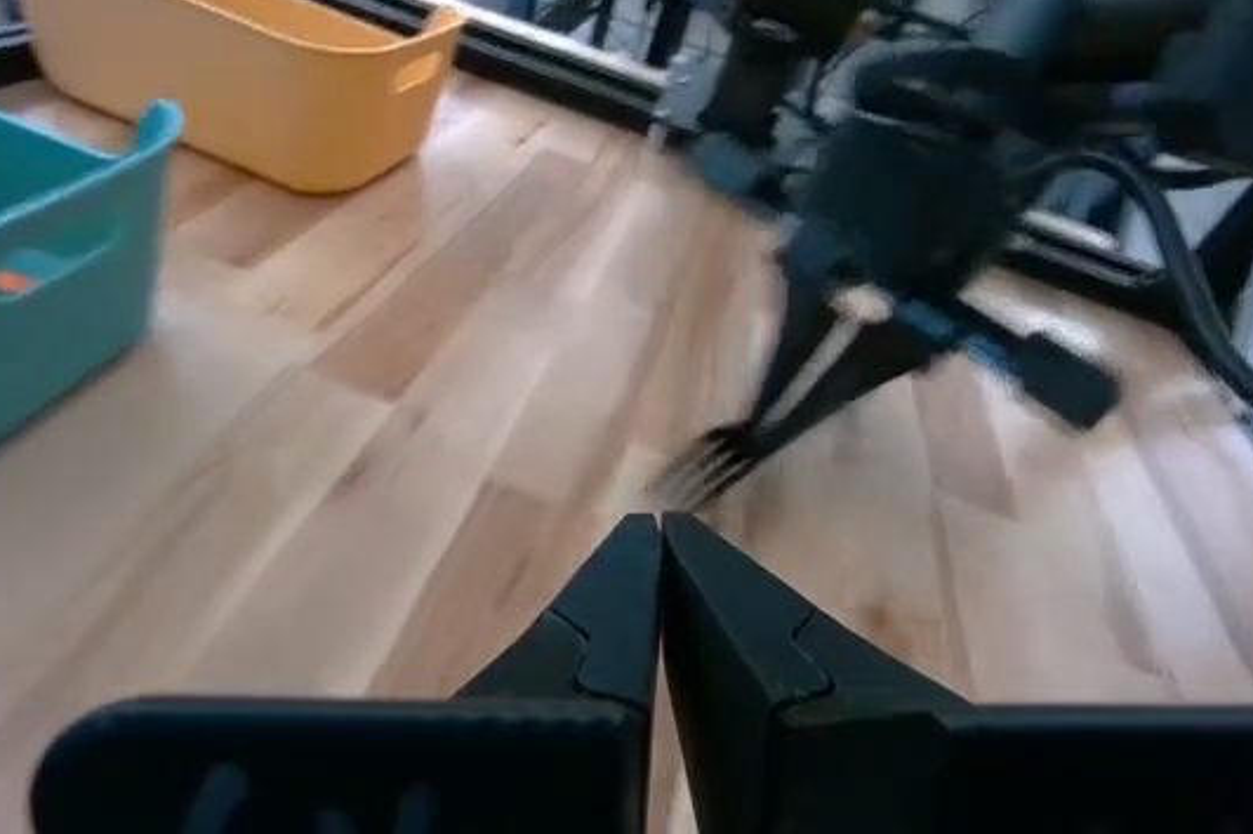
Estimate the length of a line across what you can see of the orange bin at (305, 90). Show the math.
True size ~ 19.4 cm
Opposite edges: (39, 58), (434, 107)
Apparent size = sqrt((434 - 39)**2 + (107 - 58)**2) = 398 px
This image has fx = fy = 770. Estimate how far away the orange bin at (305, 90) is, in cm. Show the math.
Distance from the camera = focal length * true size / apparent size = 770 * 19.4 / 398 = 37.5 cm
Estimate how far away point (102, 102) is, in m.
0.383
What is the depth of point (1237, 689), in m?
0.291
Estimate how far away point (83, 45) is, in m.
0.362
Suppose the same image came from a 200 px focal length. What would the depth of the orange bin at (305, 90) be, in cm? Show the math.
Distance from the camera = focal length * true size / apparent size = 200 * 19.4 / 398 = 9.7 cm
